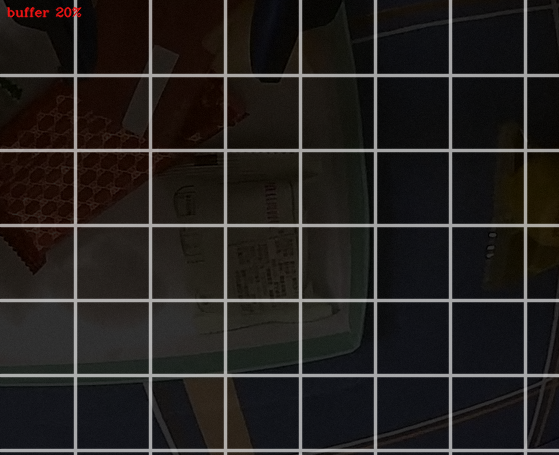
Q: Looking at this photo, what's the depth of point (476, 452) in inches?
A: about 12.0in
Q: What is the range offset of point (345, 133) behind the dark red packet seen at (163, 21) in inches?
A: about 2.1in
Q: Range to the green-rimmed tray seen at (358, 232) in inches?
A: about 7.9in
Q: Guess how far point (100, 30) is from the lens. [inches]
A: about 5.4in
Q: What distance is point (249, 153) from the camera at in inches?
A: about 7.6in
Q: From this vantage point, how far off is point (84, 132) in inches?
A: about 7.2in
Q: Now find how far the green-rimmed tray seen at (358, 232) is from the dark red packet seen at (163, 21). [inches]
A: about 4.4in
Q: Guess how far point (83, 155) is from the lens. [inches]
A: about 7.4in
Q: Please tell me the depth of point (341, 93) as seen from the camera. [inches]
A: about 7.3in
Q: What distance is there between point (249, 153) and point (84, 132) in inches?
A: about 2.6in
